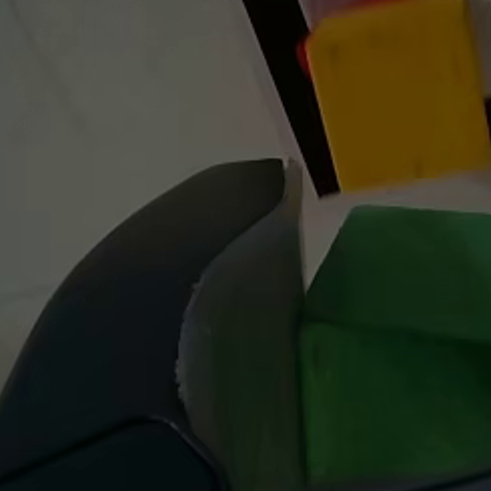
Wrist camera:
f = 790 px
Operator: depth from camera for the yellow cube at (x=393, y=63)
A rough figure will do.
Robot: 23 cm.
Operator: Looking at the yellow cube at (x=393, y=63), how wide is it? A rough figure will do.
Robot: 5 cm.
